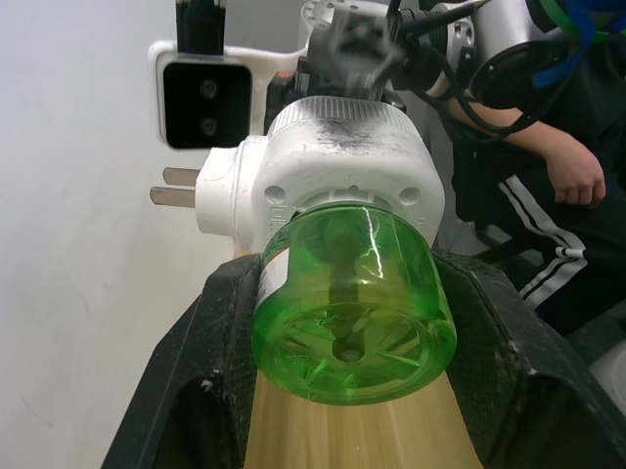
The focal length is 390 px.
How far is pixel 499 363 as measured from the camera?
0.062 meters

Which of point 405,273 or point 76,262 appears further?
point 76,262

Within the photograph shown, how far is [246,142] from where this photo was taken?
0.404 feet

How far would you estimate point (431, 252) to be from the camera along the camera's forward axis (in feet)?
0.298

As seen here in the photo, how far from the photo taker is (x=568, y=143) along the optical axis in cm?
80.2

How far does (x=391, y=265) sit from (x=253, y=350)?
32 mm

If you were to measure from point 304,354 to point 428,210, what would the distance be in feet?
0.161

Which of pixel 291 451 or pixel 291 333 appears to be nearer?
pixel 291 333

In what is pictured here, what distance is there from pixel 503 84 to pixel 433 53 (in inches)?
2.19

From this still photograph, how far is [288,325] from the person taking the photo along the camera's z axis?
7.3 centimetres

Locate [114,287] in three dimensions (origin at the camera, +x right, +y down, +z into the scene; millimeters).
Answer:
(-159, 45, 313)

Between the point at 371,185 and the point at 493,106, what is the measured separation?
0.249 meters

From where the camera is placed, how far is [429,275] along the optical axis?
0.078m

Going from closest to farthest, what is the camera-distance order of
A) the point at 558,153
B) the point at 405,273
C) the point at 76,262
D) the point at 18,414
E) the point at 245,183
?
the point at 405,273
the point at 245,183
the point at 18,414
the point at 76,262
the point at 558,153

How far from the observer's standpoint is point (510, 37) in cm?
25.4

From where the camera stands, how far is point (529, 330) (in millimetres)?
63

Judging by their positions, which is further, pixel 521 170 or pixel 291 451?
pixel 521 170

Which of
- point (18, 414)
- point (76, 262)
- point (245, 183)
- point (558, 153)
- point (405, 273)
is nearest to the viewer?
point (405, 273)

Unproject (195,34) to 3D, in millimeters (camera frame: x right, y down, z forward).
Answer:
(-48, -81, 158)

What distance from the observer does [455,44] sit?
264 millimetres

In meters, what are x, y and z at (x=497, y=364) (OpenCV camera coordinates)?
(0.030, 0.022, 0.063)

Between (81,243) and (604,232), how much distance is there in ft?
3.389
